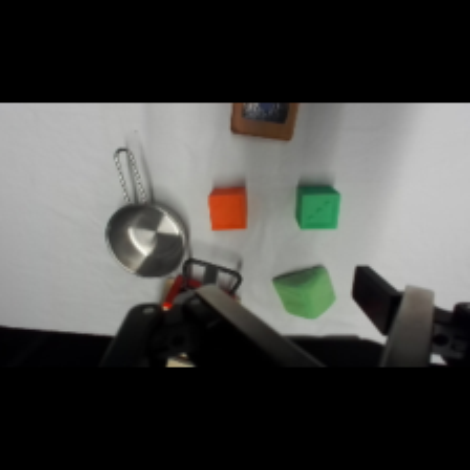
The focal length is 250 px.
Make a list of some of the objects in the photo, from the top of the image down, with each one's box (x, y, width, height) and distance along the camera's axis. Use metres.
1. brown wooden frame: [231, 103, 67, 38], 0.367 m
2. metal pan: [105, 149, 82, 128], 0.470 m
3. green cube: [296, 187, 44, 42], 0.377 m
4. orange cube: [208, 187, 40, 44], 0.390 m
5. green cube: [273, 266, 63, 53], 0.445 m

